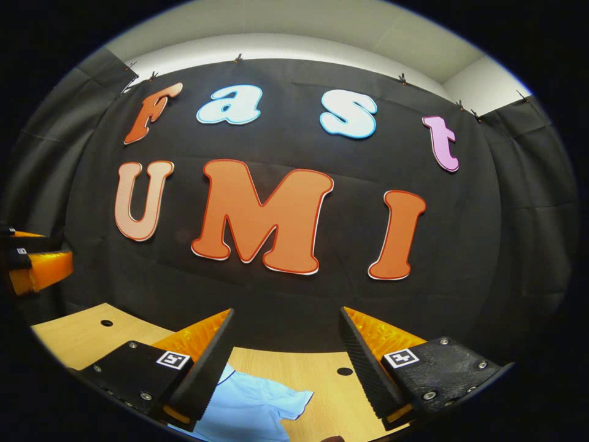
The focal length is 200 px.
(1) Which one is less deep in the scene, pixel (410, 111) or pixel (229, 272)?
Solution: pixel (229, 272)
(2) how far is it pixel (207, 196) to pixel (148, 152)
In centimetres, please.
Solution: 31.6
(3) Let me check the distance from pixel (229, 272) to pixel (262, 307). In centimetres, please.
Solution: 14.9
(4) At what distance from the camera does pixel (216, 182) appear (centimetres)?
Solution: 49.6
